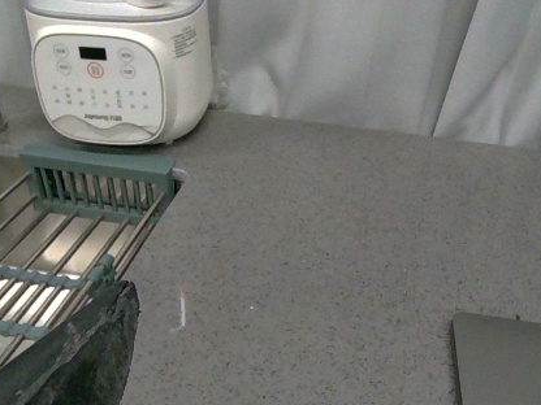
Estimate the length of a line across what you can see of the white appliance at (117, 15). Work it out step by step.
True size ~ 19.9 cm
Endpoints: (28, 23), (205, 8)
Apparent size = sqrt((205 - 28)**2 + (23 - 8)**2) = 178 px
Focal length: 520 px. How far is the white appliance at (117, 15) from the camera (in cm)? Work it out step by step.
Distance = focal length * true size / apparent size = 520 * 19.9 / 178 = 58.1 cm
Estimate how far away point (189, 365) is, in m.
0.388
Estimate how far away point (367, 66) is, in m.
0.699
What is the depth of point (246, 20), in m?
0.725
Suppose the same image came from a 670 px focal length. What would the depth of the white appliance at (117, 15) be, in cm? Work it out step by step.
Distance = focal length * true size / apparent size = 670 * 19.9 / 178 = 74.9 cm
